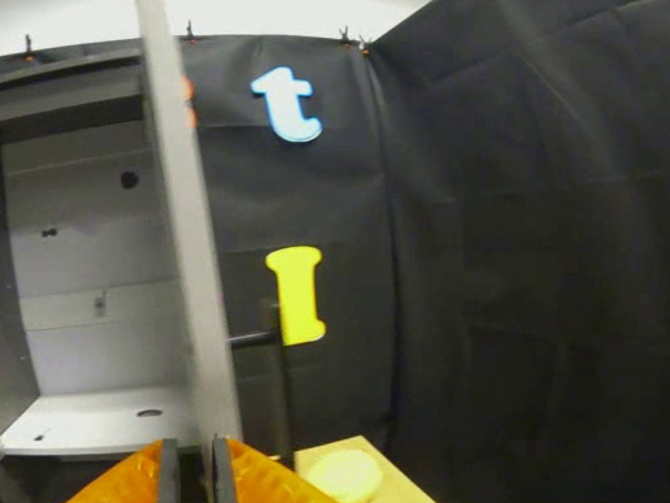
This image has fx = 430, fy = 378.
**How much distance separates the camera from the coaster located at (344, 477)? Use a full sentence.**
As far as I can tell, the coaster located at (344, 477) is 68.7 cm from the camera.

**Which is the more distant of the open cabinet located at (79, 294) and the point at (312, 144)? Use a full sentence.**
Between the open cabinet located at (79, 294) and the point at (312, 144), the object deeper in the scene is the point at (312, 144).

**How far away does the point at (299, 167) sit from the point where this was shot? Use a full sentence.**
The point at (299, 167) is at a depth of 113.7 cm.

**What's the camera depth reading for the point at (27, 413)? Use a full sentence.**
Measured from the camera, the point at (27, 413) is 52.3 cm away.

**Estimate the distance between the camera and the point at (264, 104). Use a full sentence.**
The depth at the point at (264, 104) is 110.7 cm.

